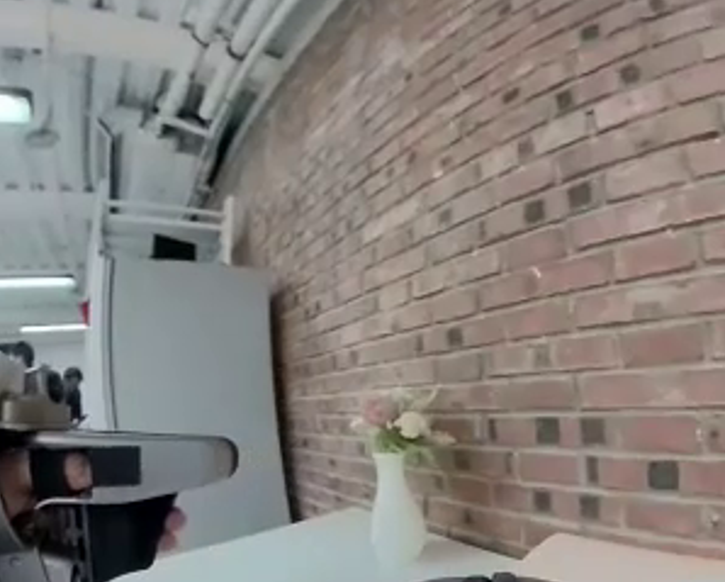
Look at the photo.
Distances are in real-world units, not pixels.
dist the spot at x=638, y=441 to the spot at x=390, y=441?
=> Approx. 15.9 inches.
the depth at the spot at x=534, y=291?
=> Approx. 21.9 inches.
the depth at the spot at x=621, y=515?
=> Approx. 14.3 inches.
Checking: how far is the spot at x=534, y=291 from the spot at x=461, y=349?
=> Approx. 7.5 inches.
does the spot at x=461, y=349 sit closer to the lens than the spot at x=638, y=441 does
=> Nope.
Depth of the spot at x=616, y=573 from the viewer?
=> Approx. 11.1 inches.
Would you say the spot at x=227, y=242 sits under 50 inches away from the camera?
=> Nope.
